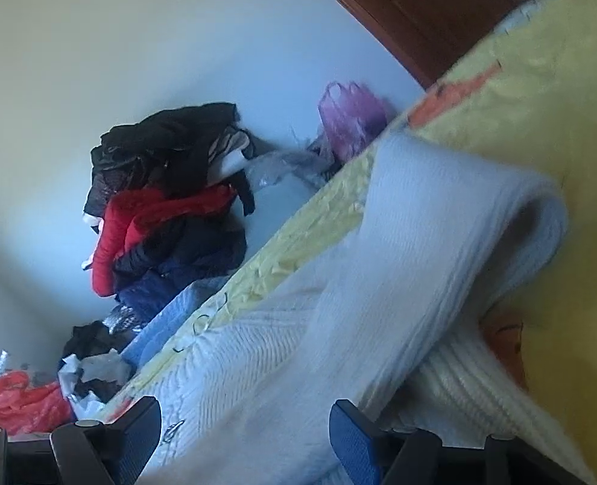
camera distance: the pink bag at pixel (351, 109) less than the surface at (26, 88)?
Yep
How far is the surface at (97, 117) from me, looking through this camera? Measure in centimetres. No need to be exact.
~219cm
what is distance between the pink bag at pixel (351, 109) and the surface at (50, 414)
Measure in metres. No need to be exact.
~1.58m
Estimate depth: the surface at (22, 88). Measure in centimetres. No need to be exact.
~213cm
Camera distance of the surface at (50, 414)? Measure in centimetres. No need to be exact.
~82cm
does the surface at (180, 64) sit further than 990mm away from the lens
Yep
